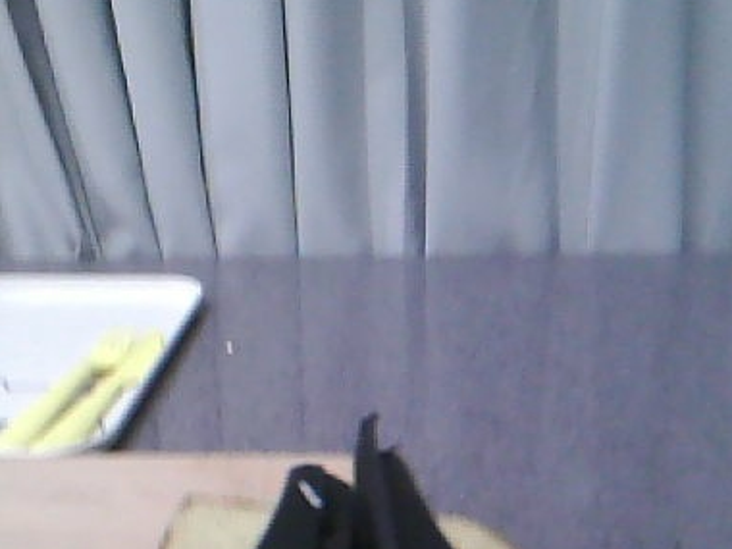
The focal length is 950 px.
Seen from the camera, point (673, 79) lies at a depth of 731 mm.
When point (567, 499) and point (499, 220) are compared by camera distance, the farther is point (499, 220).
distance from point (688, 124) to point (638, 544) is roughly 438 mm
